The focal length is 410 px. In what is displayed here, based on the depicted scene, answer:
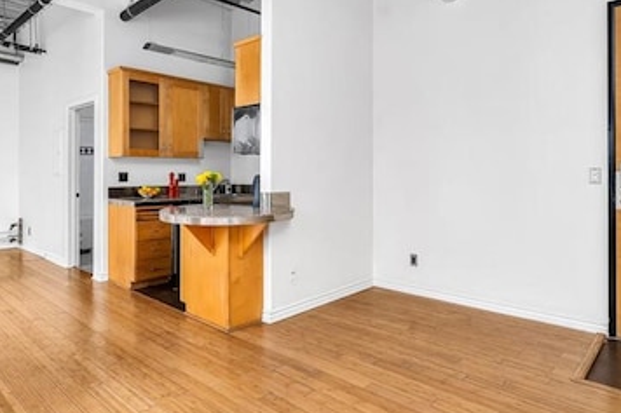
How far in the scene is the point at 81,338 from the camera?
3.23 meters

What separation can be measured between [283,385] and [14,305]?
121 inches

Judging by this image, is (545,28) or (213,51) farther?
(213,51)

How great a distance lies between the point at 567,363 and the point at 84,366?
3.29 m

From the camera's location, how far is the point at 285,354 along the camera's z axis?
3033mm

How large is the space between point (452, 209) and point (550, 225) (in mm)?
839

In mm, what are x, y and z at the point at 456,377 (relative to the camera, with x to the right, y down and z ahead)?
(919, 1083, 2754)

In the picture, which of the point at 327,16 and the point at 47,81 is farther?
the point at 47,81

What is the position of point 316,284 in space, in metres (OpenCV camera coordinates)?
(0.04, 0.76, 4.10)

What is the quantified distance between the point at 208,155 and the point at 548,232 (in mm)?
4341

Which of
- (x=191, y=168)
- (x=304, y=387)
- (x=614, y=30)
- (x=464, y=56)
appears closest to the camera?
(x=304, y=387)

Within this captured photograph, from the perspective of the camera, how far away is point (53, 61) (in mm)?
5797

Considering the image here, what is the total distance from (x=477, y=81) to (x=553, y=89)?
644 mm

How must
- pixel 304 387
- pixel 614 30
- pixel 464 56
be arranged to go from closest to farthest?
1. pixel 304 387
2. pixel 614 30
3. pixel 464 56

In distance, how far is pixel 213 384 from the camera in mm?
2593

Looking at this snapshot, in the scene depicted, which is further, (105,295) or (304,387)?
(105,295)

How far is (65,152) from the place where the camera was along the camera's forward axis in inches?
213

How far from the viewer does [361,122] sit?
4515 millimetres

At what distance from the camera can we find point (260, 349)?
10.2 ft

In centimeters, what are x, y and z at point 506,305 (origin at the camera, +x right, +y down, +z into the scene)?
(177, 89, 391)

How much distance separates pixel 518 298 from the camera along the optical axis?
384 centimetres

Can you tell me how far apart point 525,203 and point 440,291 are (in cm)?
121

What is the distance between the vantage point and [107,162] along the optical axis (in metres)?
4.88
